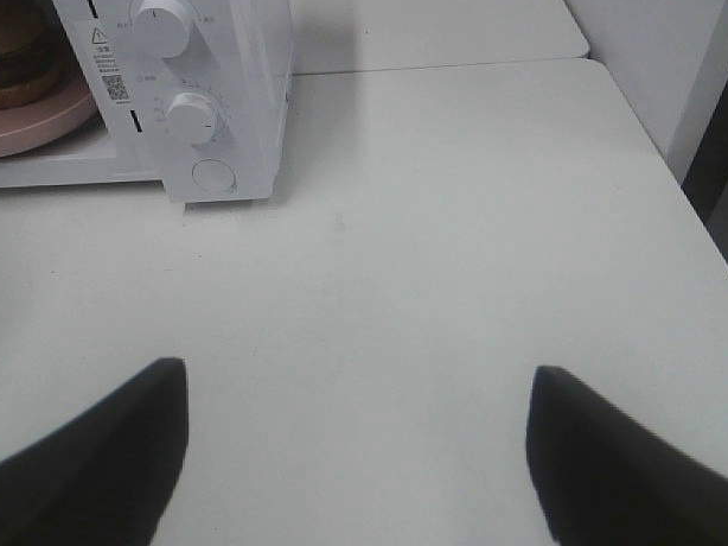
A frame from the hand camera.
In this image, the depth of the plate near x=31, y=122 is roughly 20.4 inches.
Between the spot at x=436, y=508 and the spot at x=99, y=43, the one lying at greater depth is the spot at x=99, y=43.
The actual distance between the plate near x=31, y=122 and the spot at x=184, y=496 is close to 14.0 inches.
The camera's distance to the spot at x=333, y=255 comes out to 19.3 inches.
Of the spot at x=184, y=496 and the spot at x=74, y=116, the one with the larger depth is the spot at x=74, y=116.
The spot at x=340, y=408 appears at a camera distance of 15.7 inches.
The spot at x=548, y=305 sits 17.5 inches from the camera.
